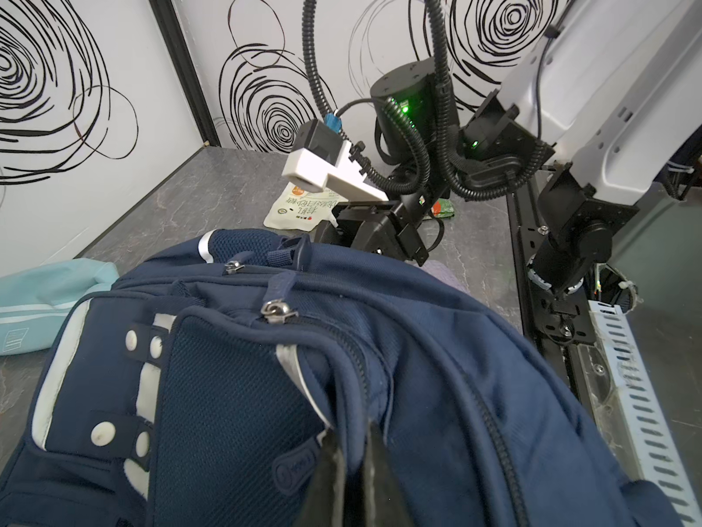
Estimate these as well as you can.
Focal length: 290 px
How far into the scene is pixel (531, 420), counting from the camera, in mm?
107
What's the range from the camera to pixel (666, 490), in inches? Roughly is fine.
11
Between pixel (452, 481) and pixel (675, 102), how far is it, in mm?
326
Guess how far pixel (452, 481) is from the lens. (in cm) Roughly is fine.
9
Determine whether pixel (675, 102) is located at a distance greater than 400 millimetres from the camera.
no
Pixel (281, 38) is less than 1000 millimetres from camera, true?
yes
